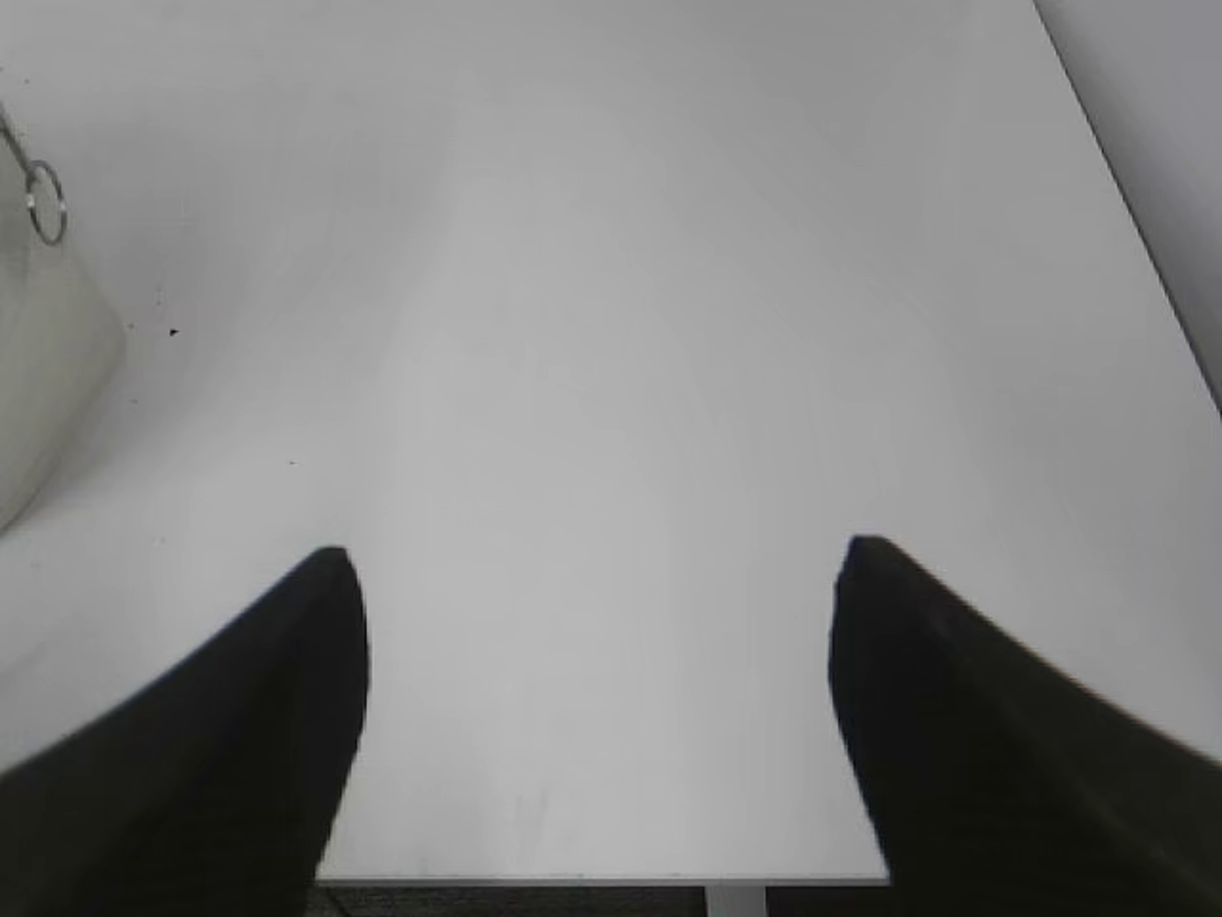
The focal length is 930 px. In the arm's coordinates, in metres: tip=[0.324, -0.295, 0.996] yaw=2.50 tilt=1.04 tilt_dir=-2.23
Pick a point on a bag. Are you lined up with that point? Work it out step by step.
Bag: at (48, 383)
Where the gripper would land if it went straight down: (574, 903)
Error right in the picture ≈ -0.200 m
Error up in the picture ≈ 0.171 m
Picture right, in the arm's axes = (cos(yaw), sin(yaw)) = (cos(2.50), sin(2.50)) = (-0.801, 0.598)
Picture up, in the arm's axes = (-sin(yaw), cos(yaw)) = (-0.598, -0.801)
Move = error right · picture right + error up · picture up = -0.200 · (-0.801, 0.598) + 0.171 · (-0.598, -0.801) = (0.058, -0.257) m
Target = tip + move = (0.324, -0.295) + (0.058, -0.257) = (0.382, -0.552) m
Distance to move = √(0.058² + (-0.257)²) = 0.263 m
Lined up (within 0.02 m)? 0.263 ≥ 0.02, so no
